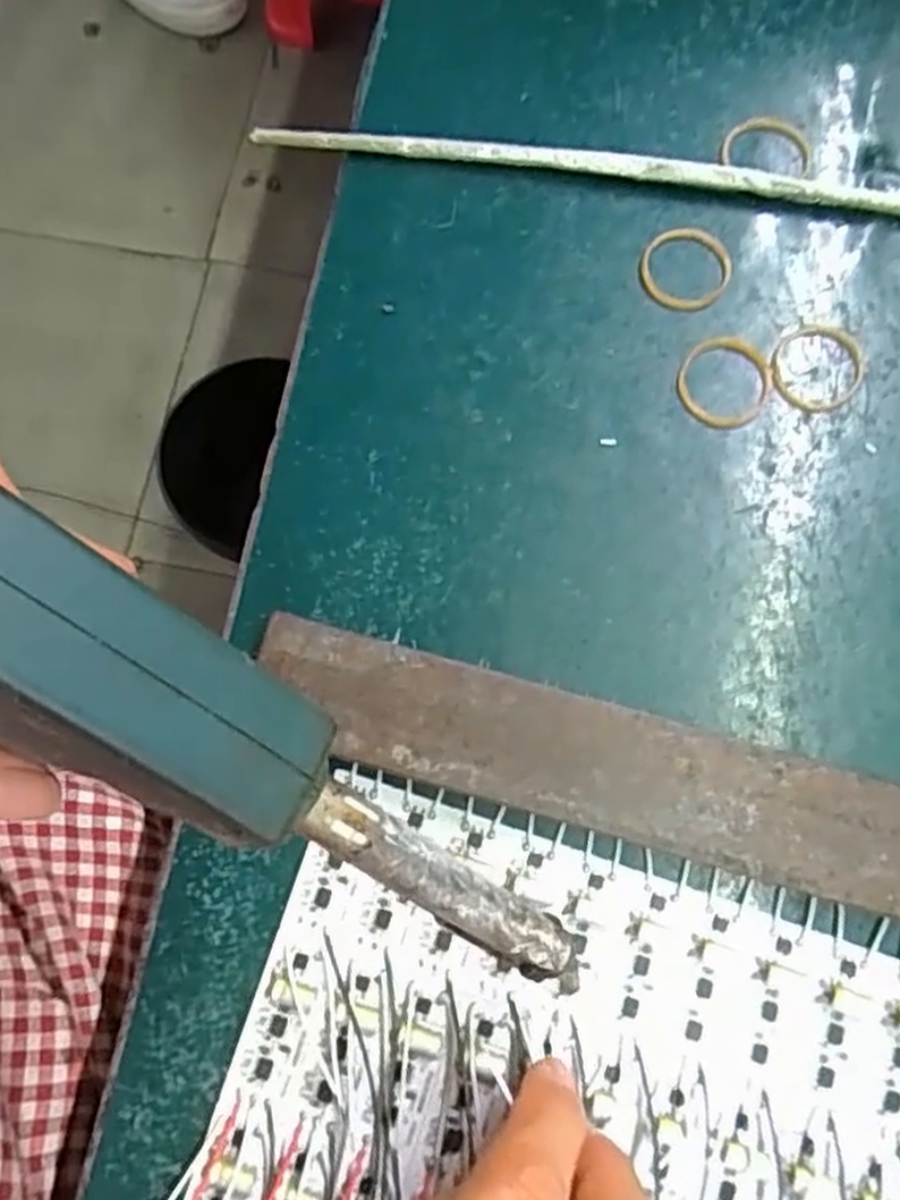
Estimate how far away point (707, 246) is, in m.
0.280
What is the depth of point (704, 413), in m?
0.270
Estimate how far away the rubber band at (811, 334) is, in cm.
27.1
